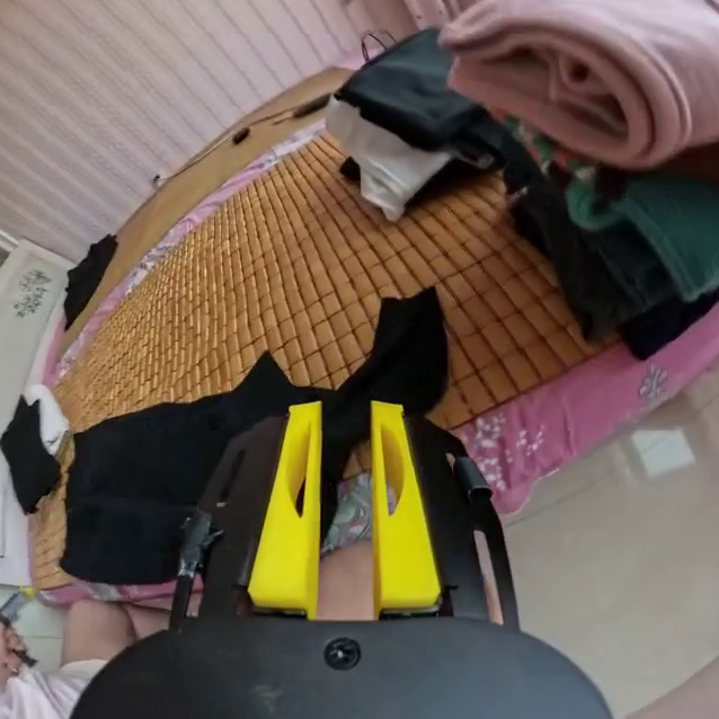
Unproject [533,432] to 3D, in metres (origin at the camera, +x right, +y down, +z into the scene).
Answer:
(0.181, 0.070, 0.293)

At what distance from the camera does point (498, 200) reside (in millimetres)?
431

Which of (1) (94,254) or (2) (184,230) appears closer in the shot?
(2) (184,230)

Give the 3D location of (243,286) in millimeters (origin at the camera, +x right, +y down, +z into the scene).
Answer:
(-229, -150, 603)

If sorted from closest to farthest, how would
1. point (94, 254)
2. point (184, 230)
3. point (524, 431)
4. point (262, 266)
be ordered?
1. point (524, 431)
2. point (262, 266)
3. point (184, 230)
4. point (94, 254)

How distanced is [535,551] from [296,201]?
1.06m

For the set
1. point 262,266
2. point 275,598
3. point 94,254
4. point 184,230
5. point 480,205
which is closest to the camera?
point 275,598

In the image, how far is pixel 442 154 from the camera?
1.423 ft

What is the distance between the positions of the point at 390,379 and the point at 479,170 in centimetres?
40.6

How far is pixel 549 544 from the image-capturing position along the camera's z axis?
66.1cm

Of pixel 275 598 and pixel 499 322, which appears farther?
pixel 499 322

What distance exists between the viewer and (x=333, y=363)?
418 millimetres

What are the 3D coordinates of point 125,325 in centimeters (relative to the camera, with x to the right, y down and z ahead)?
(-74.2, -13.4, 84.7)

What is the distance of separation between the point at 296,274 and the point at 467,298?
11.80 inches

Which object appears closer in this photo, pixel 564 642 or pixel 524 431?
pixel 524 431

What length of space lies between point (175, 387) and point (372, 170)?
0.54 m

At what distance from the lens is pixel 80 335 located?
1.13 metres

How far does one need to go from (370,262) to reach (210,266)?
0.46m

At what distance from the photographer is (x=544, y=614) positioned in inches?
22.50

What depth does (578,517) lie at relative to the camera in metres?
0.66

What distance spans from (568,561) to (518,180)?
872 mm

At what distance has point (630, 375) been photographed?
0.27 m

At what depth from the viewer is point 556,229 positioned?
308mm
